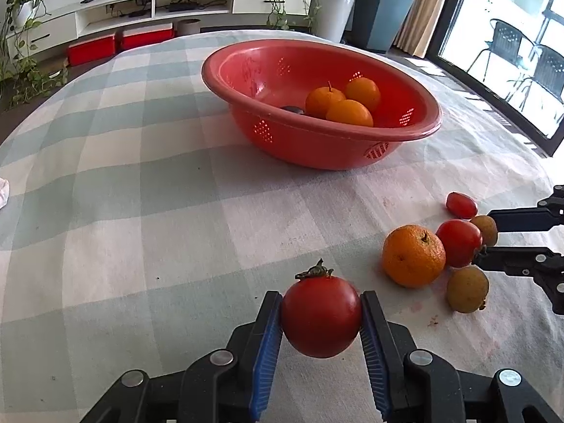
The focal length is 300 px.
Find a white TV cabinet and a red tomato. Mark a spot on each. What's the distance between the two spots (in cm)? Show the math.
White TV cabinet: at (159, 10), depth ≈ 134.0 cm
Red tomato: at (321, 321), depth ≈ 10.3 cm
Offset across the image ≈ 172.4 cm
Depth offset = 134.0 − 10.3 = 123.7 cm
Straight-line distance = √(offset across the image² + depth offset²) = √(172.4² + 123.7²) = 212.2 cm
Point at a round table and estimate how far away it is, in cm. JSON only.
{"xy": [144, 184], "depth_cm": 17.9}
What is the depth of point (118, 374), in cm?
10.3
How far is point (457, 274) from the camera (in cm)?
16.4
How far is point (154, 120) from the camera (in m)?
0.228
